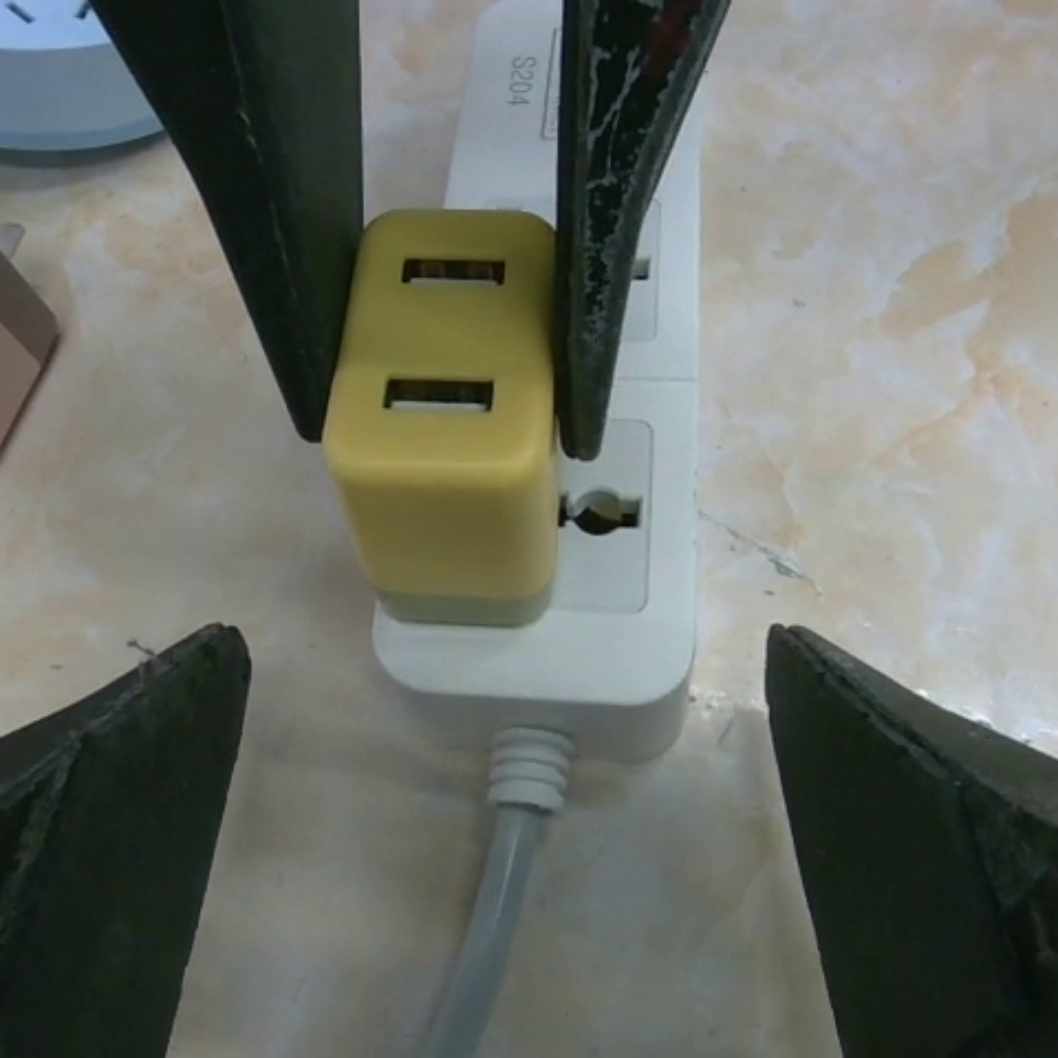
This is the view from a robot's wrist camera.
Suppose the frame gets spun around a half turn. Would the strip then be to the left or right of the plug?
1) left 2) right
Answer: 1
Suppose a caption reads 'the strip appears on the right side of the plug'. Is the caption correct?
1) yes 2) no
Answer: 1
